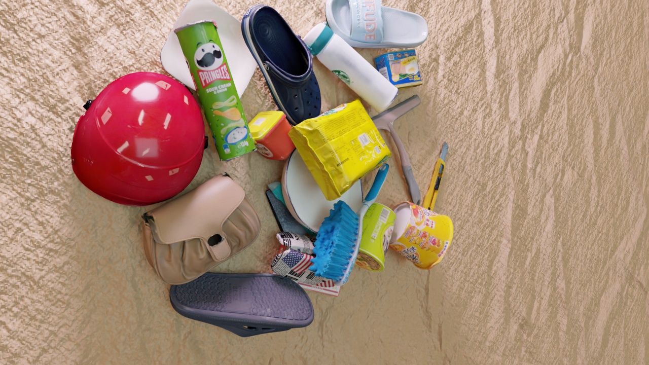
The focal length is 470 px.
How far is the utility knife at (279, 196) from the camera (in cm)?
94.4
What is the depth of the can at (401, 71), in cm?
106.7
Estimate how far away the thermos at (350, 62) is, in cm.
98.1
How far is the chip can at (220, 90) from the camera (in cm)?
81.2
